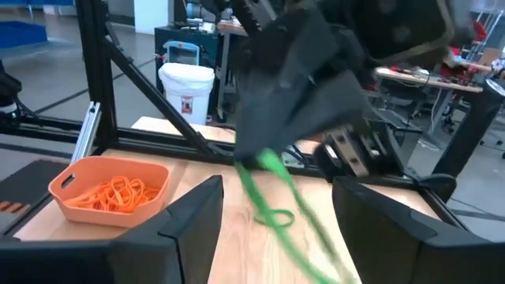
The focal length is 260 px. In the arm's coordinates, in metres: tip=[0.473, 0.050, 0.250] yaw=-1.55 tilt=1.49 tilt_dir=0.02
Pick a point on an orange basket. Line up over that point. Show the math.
Orange basket: pixel (93, 170)
Spot straight below the gripper: (277, 187)
Offset right in the picture ≈ -0.257 m
Offset up in the picture ≈ 0.272 m
Picture right, in the arm's axes = (cos(yaw), sin(yaw)) = (cos(-1.55), sin(-1.55)) = (0.021, -1.000)
Picture up, in the arm's axes = (-sin(yaw), cos(yaw)) = (1.000, 0.021)
Move = offset right · picture right + offset up · picture up = -0.257 · (0.021, -1.000) + 0.272 · (1.000, 0.021) = (0.267, 0.263) m
Target = tip + move = (0.473, 0.050) + (0.267, 0.263) = (0.740, 0.313) m
Distance to move = √(0.267² + 0.263²) = 0.375 m
Lined up before the move (within 0.02 m)? 0.375 ≥ 0.02, so no
